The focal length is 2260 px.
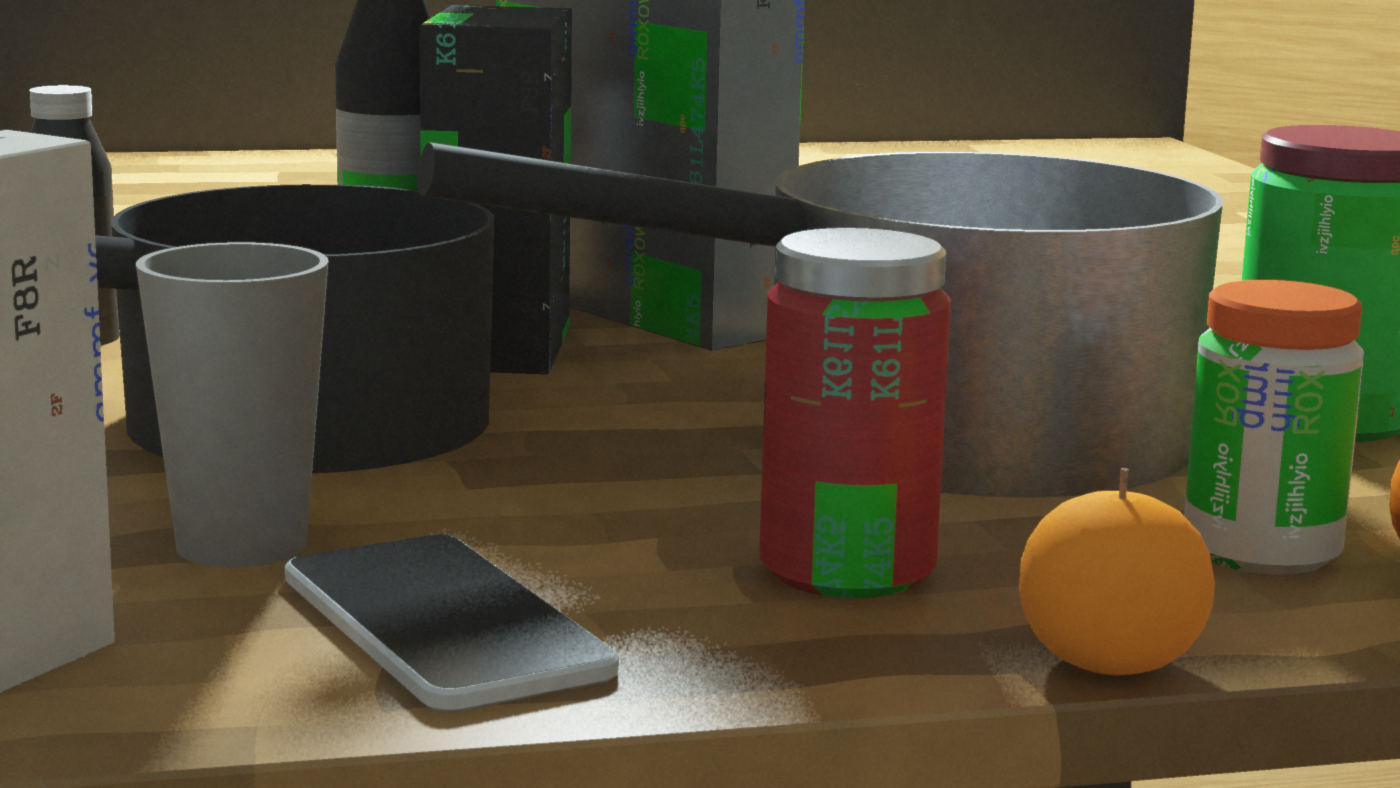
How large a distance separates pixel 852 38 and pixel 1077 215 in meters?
0.776

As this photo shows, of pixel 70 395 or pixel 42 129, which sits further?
pixel 42 129

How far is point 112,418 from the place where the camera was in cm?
103.9

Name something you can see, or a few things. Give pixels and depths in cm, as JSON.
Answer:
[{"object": "phone", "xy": [450, 622], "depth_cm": 77.8}, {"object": "jar", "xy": [854, 411], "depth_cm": 80.9}]

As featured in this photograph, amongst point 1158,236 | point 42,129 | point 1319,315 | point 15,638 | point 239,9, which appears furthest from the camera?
point 239,9

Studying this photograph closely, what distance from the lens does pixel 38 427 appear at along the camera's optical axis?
0.727 meters

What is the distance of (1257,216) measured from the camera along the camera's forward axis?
1.048m

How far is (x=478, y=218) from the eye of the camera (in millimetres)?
1051

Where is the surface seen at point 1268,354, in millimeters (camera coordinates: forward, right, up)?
(846, 213, 15)

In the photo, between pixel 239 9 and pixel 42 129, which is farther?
pixel 239 9

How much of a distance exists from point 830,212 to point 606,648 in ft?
0.893

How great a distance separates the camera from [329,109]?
1768mm

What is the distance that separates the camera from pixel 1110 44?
74.95 inches

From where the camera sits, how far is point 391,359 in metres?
0.964

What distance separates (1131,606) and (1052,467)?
0.221 m

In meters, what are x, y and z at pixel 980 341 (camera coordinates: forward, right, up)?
(0.937, 0.116, 0.022)

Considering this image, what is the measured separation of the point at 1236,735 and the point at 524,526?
0.970ft

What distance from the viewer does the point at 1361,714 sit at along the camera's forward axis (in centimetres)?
76.9
